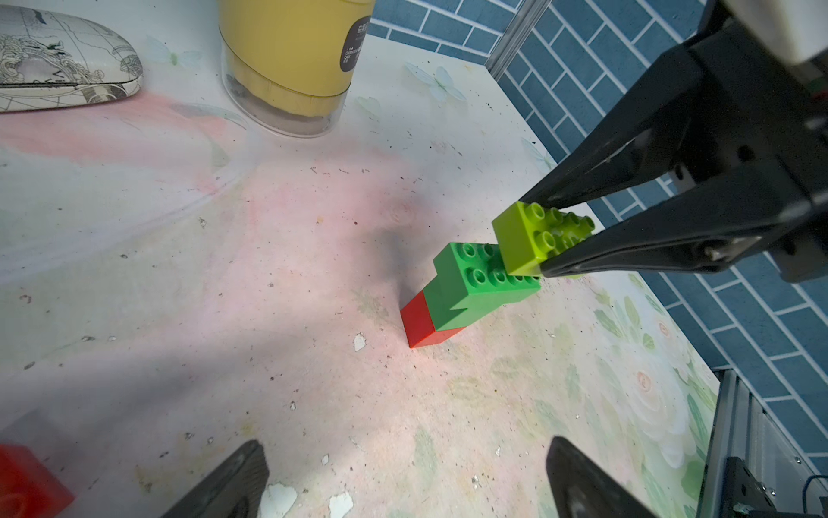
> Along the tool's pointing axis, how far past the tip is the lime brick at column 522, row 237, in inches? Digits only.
2.9
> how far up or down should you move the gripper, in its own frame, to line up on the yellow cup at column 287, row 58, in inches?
up 5.0
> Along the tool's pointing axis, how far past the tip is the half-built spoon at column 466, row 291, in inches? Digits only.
2.8
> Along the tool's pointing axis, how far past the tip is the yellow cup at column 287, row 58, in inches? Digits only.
7.8
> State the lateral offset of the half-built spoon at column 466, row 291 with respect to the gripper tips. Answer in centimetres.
right 3.2
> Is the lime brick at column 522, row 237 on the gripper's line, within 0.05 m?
no
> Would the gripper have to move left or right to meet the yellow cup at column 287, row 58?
left
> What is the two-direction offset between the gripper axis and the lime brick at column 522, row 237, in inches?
right 2.3, up 1.6
